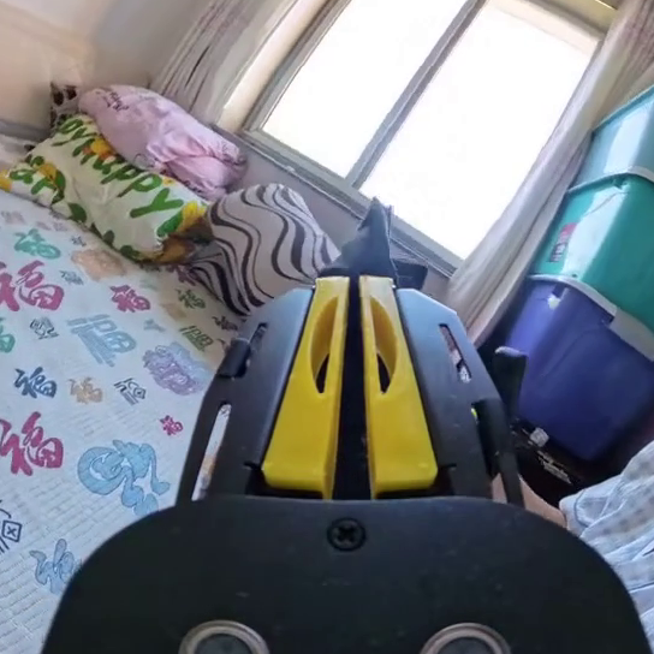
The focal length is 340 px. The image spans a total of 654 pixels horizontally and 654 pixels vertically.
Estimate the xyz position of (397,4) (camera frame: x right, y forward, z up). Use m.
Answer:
(0.339, 1.207, 1.661)

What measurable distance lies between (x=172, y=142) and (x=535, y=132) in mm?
1486

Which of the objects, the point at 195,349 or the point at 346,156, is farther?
the point at 346,156

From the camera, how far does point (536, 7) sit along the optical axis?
3.069 ft

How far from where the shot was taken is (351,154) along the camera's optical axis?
1427 mm

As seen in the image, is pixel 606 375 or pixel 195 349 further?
pixel 195 349

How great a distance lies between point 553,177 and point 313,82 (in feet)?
4.121

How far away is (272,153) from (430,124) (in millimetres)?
754

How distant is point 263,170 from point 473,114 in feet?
3.181

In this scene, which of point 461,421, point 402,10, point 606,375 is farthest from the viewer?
point 402,10

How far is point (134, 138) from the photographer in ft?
3.264

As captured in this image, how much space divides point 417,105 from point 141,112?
1.199m

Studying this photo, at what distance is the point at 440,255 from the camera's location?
1.308m

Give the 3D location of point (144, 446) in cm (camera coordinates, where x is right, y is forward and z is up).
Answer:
(-33.3, 56.4, -22.8)

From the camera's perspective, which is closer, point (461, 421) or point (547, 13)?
point (461, 421)

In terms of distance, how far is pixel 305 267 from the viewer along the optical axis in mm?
967

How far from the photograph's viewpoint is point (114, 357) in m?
0.677

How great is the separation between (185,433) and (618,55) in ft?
5.748

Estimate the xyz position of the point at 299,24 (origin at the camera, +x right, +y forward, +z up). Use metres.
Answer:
(-0.179, 1.298, 1.544)

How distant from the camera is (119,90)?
106.1 centimetres

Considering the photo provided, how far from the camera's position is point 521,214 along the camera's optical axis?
941 millimetres

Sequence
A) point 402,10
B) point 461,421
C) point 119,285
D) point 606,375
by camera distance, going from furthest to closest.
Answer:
1. point 402,10
2. point 119,285
3. point 606,375
4. point 461,421

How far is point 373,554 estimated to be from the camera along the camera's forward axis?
1.93 inches
